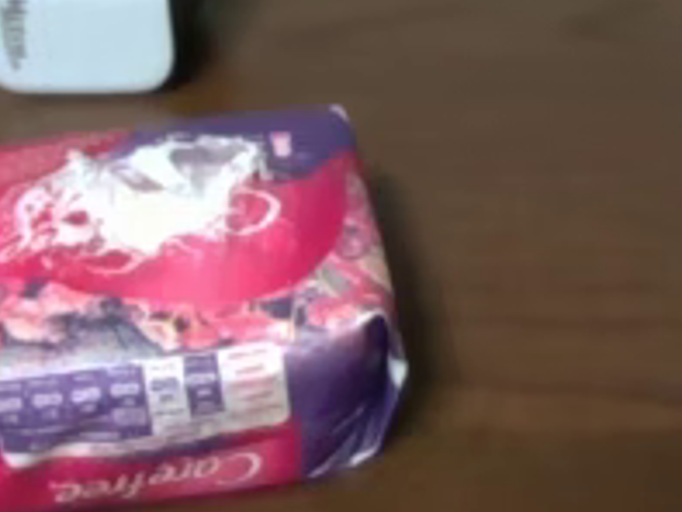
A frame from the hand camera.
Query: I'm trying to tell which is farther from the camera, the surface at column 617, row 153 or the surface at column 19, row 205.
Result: surface at column 617, row 153
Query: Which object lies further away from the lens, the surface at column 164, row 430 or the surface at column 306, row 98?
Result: surface at column 306, row 98
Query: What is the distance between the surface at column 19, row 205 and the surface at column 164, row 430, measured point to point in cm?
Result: 8.2
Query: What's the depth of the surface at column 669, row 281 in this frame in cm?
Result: 36.8
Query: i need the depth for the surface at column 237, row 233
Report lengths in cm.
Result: 31.3
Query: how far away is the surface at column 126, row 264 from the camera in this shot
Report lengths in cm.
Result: 30.9
